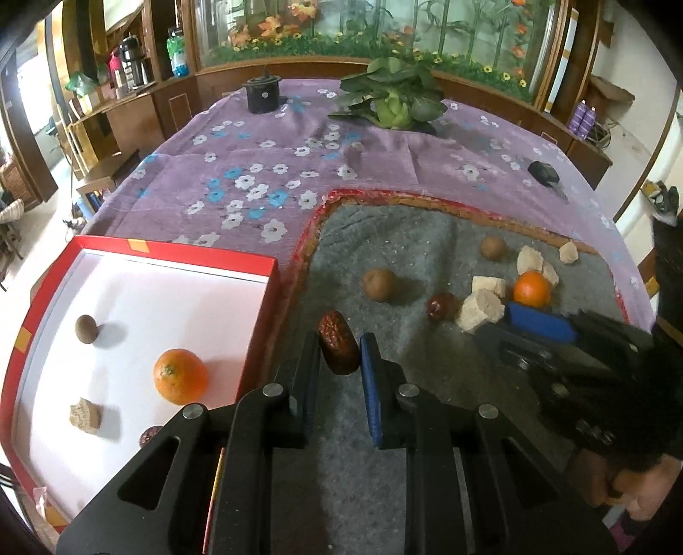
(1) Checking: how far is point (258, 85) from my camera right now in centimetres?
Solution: 34.4
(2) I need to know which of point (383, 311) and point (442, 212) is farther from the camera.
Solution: point (442, 212)
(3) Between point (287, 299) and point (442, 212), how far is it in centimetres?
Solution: 16.4
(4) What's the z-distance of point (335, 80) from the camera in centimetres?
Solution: 51.3
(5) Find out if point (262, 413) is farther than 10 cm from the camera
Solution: no
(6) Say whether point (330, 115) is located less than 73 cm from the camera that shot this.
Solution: yes
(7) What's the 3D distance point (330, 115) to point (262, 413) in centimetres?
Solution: 42.8
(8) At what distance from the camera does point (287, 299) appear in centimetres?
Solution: 17.7
